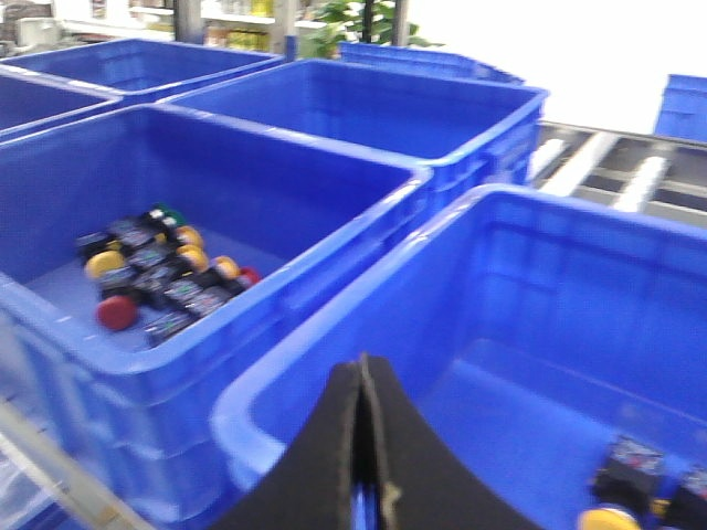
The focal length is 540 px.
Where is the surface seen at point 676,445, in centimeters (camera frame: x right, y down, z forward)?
(25.2, 14.9, 42.4)

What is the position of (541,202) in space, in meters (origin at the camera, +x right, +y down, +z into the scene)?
(0.155, -0.040, 0.440)

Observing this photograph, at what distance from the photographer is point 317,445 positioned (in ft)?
0.264

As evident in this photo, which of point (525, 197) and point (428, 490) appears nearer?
point (428, 490)

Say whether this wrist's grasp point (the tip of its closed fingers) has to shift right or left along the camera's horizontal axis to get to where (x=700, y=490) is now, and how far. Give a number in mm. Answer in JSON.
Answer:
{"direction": "right", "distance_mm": 229}

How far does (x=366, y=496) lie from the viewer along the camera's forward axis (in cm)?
9.8

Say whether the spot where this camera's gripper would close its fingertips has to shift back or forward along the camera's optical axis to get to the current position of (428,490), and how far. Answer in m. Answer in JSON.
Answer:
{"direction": "back", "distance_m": 0.048}

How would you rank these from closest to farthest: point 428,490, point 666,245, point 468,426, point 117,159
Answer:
1. point 428,490
2. point 666,245
3. point 468,426
4. point 117,159

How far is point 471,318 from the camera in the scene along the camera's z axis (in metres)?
0.509

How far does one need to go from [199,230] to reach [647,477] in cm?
55.0

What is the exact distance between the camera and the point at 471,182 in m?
0.581

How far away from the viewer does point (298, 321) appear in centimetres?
37.1

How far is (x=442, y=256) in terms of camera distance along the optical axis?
1.364ft

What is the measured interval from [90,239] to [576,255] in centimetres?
53.8

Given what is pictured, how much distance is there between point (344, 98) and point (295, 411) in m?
0.686

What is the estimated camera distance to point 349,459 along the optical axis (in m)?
0.077

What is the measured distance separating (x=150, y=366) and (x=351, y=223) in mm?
188

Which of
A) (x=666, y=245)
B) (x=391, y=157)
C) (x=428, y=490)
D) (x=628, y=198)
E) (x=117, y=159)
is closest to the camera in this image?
(x=428, y=490)

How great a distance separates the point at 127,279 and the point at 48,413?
20.8 cm

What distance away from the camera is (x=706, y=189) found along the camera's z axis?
93.7 centimetres

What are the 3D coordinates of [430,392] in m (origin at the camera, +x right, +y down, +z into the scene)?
(0.069, 0.121, 0.472)

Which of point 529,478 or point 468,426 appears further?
point 468,426

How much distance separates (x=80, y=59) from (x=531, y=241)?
0.953 metres

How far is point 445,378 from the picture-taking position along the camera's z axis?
488 mm

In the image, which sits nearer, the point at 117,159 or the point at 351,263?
the point at 351,263

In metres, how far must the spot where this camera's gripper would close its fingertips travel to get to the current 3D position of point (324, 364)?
0.201

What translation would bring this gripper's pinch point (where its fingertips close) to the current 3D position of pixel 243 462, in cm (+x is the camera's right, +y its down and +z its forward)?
(-4.7, 5.5, 11.1)
